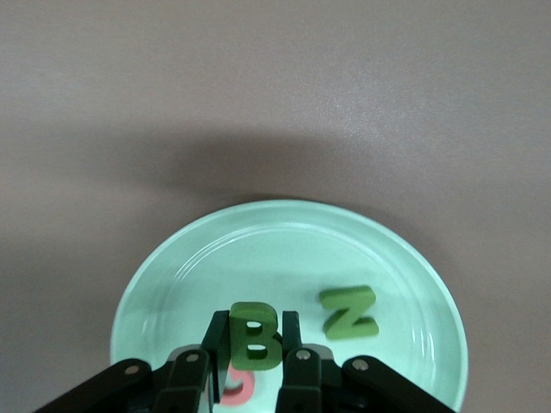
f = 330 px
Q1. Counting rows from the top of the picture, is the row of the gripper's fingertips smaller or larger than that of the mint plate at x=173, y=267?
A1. The row number is larger for the gripper's fingertips.

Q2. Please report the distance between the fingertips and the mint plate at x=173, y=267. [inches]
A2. About 2.5 inches from the mint plate at x=173, y=267.

